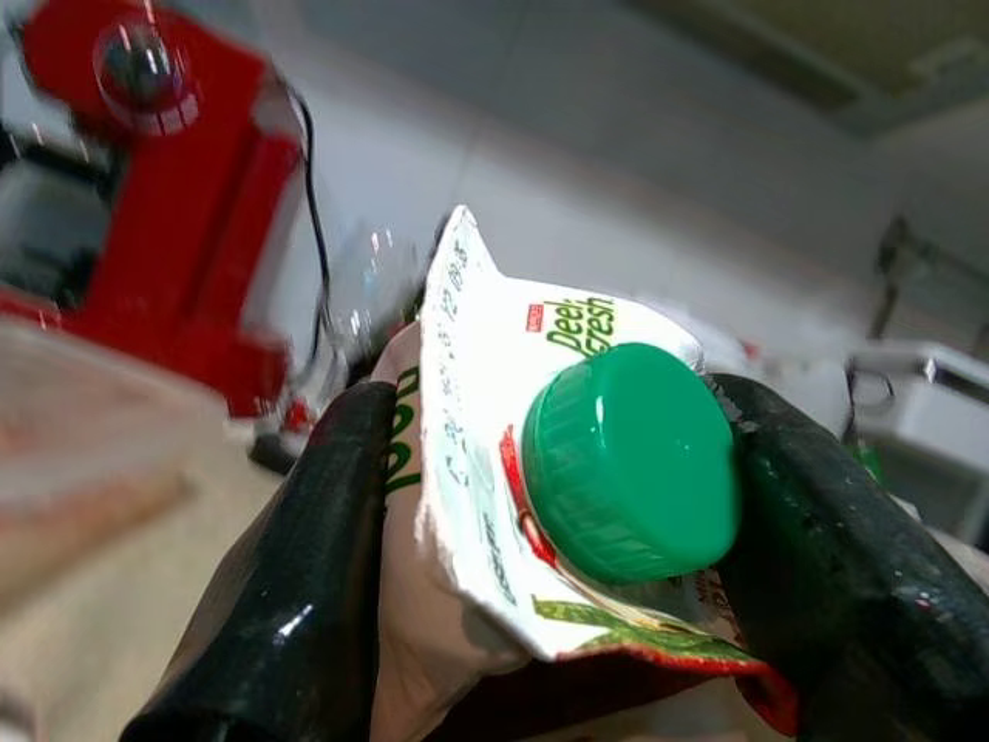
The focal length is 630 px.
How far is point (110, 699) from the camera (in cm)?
16.4
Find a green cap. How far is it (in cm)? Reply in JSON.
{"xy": [626, 433], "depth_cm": 6.9}
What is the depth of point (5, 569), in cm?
16.6
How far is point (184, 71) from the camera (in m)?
0.463
